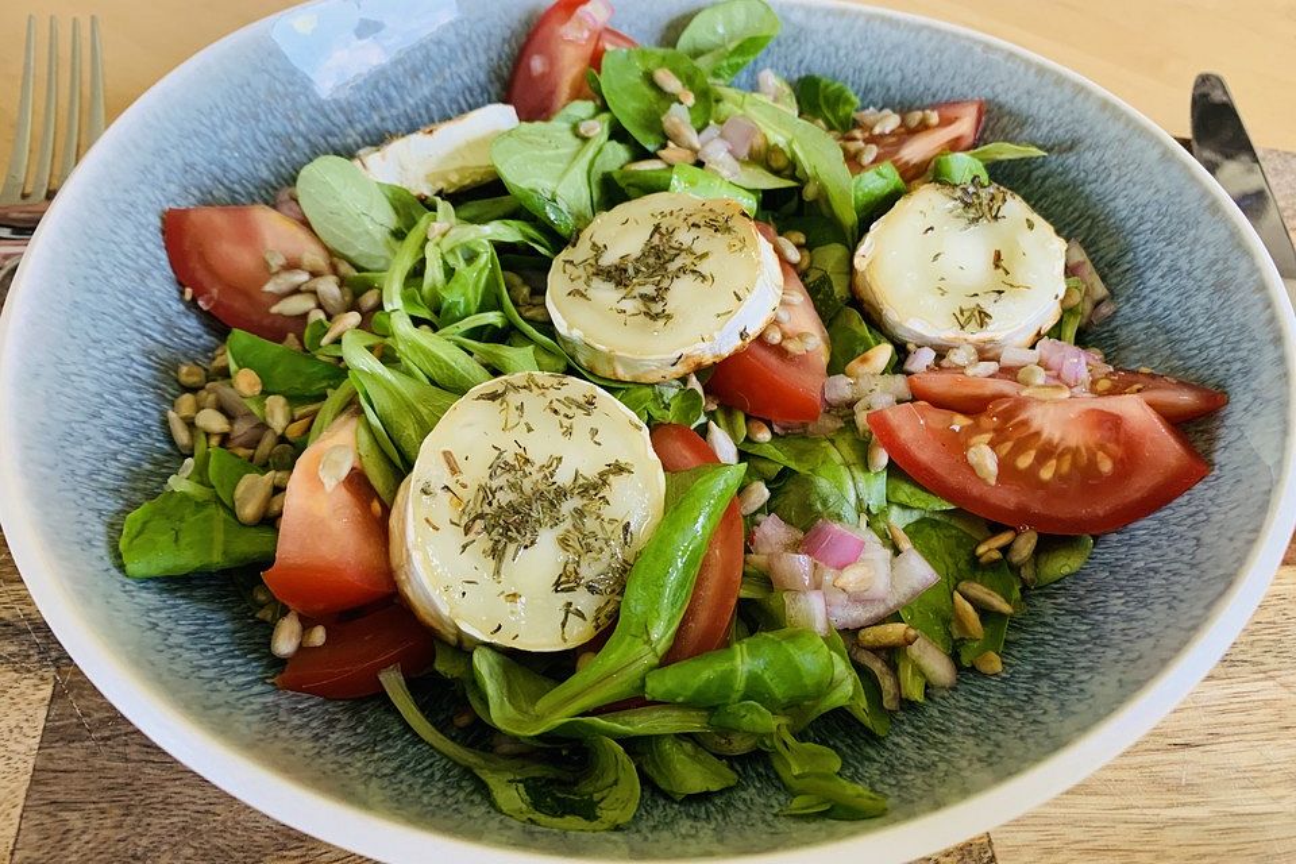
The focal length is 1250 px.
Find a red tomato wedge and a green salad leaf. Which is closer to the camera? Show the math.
Red tomato wedge: pixel (1046, 461), depth ~ 22.5 cm
Green salad leaf: pixel (537, 778), depth ~ 19.9 cm
Depths: 19.9 < 22.5
Closer: green salad leaf
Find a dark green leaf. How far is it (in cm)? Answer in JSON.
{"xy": [189, 537], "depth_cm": 21.0}
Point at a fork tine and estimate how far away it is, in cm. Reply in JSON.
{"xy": [47, 119], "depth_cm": 29.2}
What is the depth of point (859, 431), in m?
0.234
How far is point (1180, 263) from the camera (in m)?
0.250
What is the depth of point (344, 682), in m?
0.204
